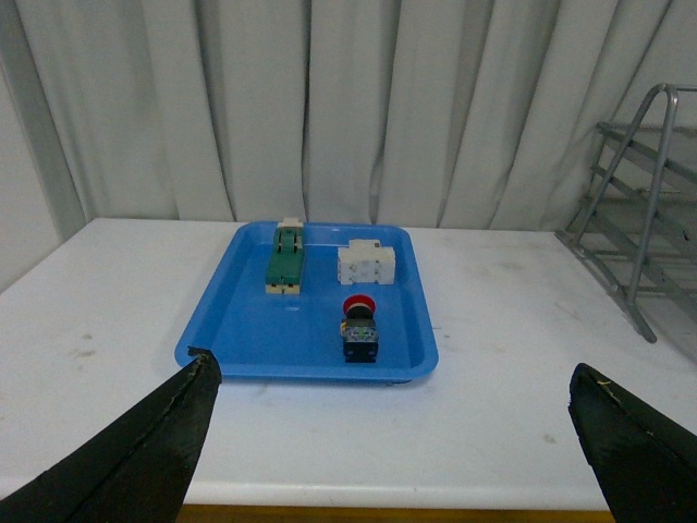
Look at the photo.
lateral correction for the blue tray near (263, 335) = 10.4 cm left
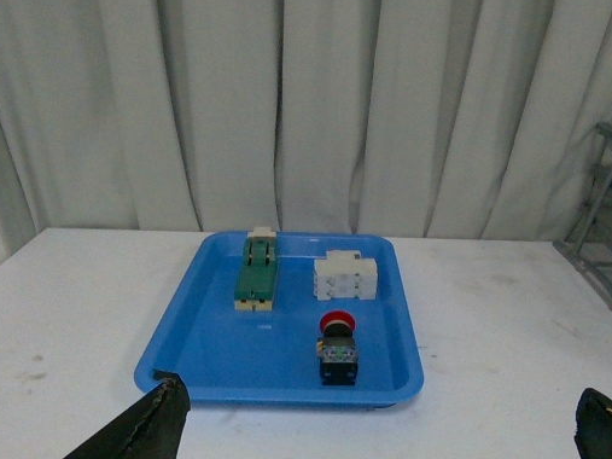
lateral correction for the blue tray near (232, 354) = 10.9 cm left
